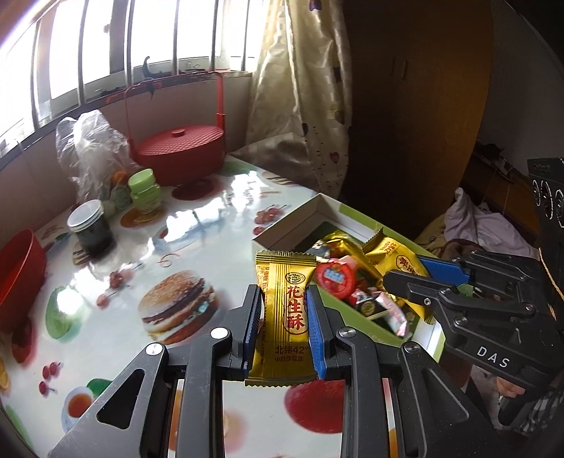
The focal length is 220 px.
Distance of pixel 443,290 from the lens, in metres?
Around 0.098m
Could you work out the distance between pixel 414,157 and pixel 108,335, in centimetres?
Around 107.0cm
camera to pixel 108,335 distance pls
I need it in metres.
Around 0.167m
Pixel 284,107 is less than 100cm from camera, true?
Yes
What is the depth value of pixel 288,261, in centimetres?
Around 13.2cm
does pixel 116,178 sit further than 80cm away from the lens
No
